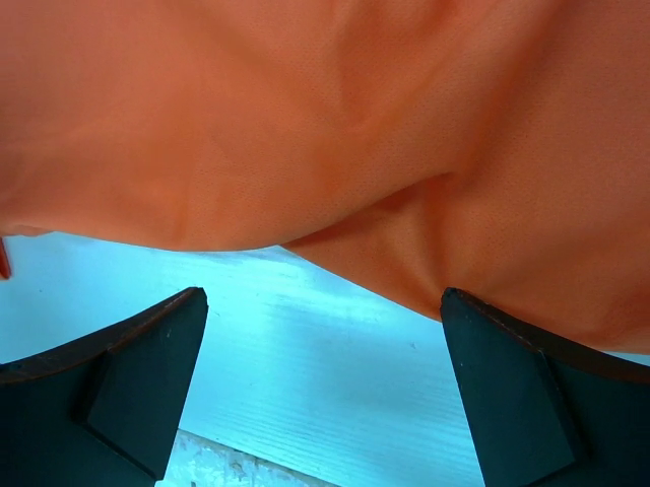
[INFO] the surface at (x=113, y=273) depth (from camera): 221 mm
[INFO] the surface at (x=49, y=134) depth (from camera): 212 mm
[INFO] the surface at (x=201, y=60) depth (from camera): 170 mm
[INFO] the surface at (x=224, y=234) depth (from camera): 179 mm
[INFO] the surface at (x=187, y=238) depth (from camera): 190 mm
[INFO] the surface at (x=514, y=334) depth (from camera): 95 mm
